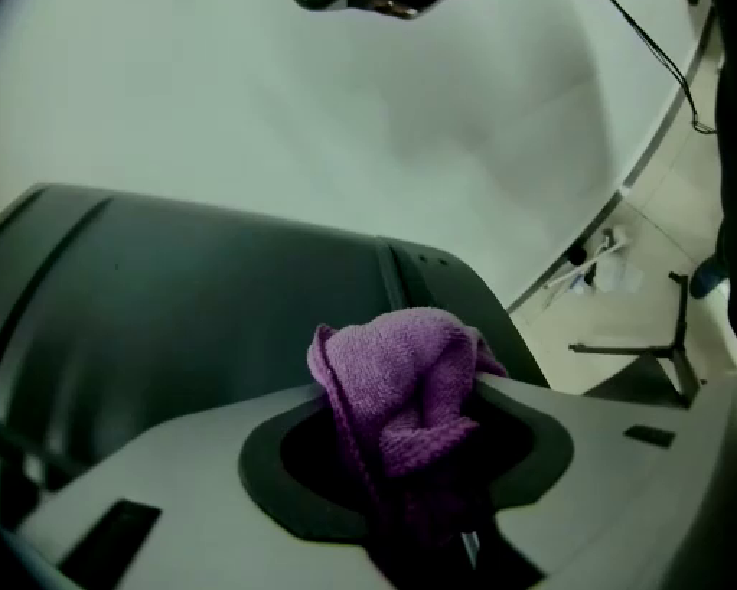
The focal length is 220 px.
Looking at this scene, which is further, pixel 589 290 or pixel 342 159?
pixel 589 290

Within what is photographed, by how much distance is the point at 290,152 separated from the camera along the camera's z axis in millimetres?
364

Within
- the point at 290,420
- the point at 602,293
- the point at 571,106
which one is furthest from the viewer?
the point at 602,293

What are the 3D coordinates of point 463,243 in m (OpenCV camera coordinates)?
(0.274, -0.148, 0.576)

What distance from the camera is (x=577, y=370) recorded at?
2.332ft

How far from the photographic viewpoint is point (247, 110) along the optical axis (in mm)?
294

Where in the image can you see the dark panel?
(157, 303)

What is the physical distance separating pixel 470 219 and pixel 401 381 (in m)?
0.554

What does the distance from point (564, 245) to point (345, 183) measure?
86.0 centimetres

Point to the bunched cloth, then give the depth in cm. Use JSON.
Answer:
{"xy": [411, 390], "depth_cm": 9.2}

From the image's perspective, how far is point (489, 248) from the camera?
0.606m

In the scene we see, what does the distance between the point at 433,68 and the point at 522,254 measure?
65.1 cm

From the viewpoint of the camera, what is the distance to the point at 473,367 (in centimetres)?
9.2

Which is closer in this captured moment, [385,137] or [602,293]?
[385,137]

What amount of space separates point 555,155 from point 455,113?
0.337m

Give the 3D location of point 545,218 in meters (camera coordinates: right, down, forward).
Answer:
(0.569, -0.239, 0.535)

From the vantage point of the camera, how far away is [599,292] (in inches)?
23.82

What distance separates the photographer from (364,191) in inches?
17.32

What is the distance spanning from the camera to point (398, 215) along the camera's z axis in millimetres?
493
